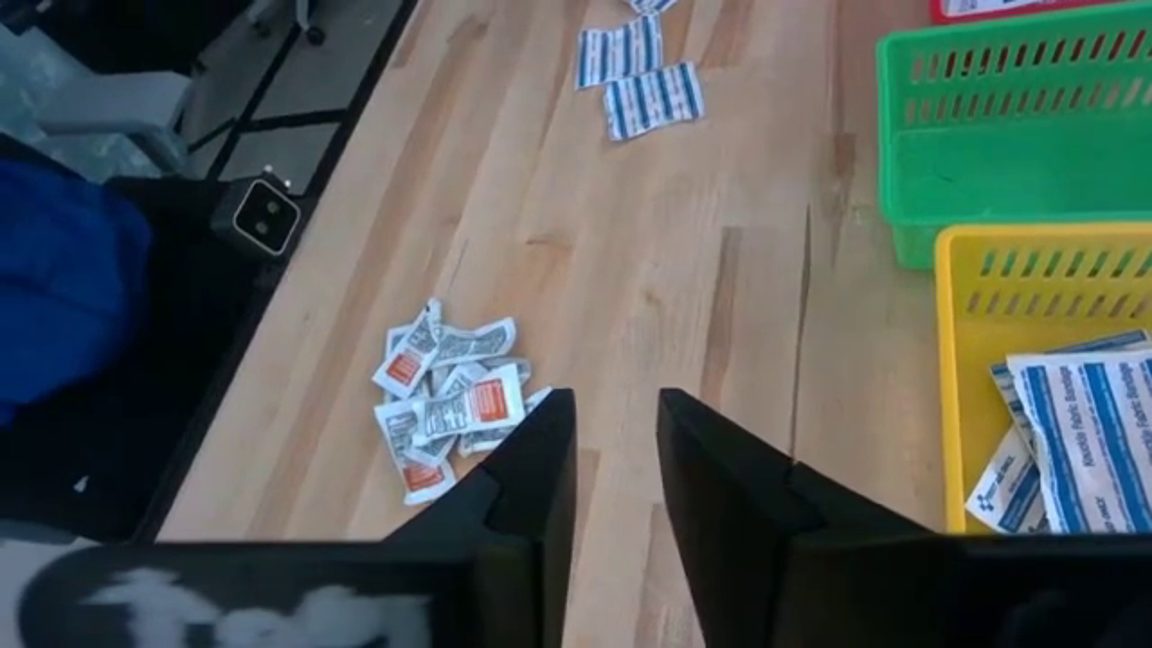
**With the wrist camera held in place, toward which side should the blue-striped packet at x=1086, y=389 be moved to centre it horizontally in the image?**
left

**Versus the striped packet at x=654, y=99, is the yellow bin at x=1041, y=285 closer or farther in camera depth?**
closer

**Tell me the move, in the camera's own directions (left/right, up/down, forward/back), that brings the blue-striped packet at x=1086, y=389 to where the striped packet at x=654, y=99 is.**
5.5 inches left, then 6.8 inches up, then 6.8 inches forward

